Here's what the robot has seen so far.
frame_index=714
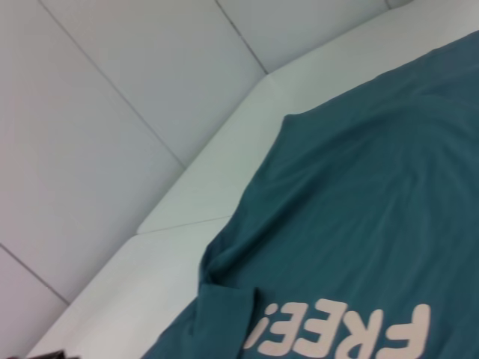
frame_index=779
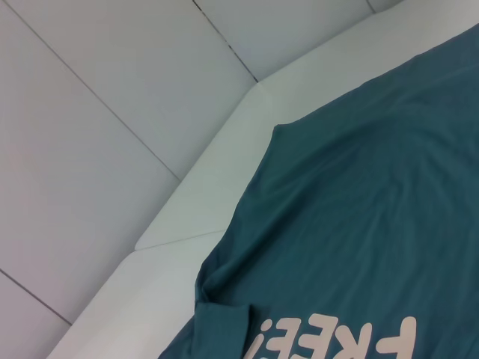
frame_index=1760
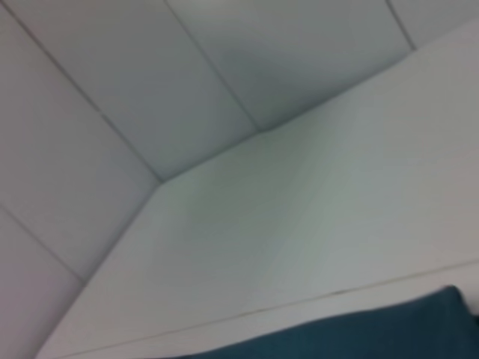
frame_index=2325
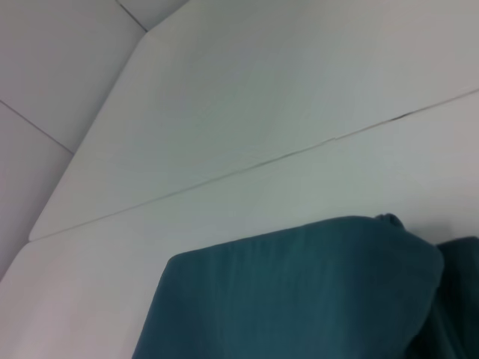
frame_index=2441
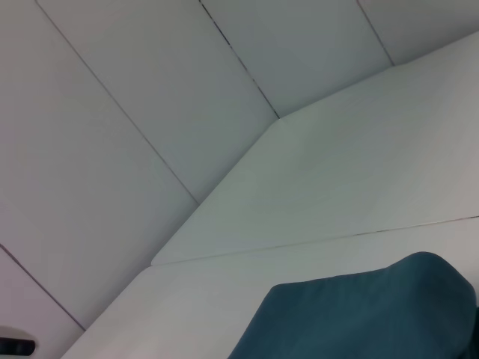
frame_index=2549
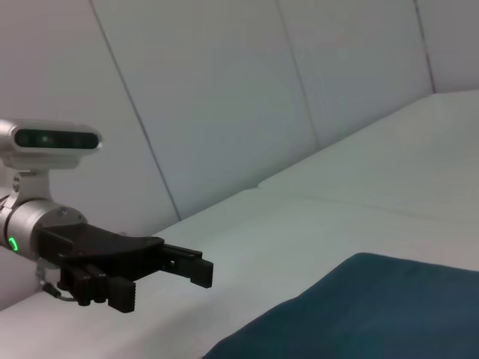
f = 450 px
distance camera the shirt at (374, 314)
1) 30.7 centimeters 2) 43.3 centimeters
2) 43.3 centimeters
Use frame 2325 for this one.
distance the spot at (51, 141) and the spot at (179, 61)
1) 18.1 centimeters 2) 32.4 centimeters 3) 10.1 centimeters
2) 32.4 centimeters
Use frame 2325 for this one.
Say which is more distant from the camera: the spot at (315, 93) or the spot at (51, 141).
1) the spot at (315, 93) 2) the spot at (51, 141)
2) the spot at (51, 141)
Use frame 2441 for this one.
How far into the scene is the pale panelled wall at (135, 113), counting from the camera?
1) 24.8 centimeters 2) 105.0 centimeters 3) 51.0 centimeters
2) 105.0 centimeters
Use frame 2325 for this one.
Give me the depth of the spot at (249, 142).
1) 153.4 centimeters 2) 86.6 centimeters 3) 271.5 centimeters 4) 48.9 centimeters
4) 48.9 centimeters
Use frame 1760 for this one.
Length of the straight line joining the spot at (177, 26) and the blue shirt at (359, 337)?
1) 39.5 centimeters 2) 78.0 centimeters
2) 78.0 centimeters
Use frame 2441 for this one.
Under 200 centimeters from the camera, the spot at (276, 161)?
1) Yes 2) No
1) Yes
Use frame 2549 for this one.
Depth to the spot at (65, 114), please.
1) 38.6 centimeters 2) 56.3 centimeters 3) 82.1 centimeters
3) 82.1 centimeters
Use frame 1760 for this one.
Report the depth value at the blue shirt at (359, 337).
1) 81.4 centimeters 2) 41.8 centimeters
2) 41.8 centimeters
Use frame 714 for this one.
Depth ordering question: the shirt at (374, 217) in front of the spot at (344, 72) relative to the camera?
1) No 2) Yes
2) Yes
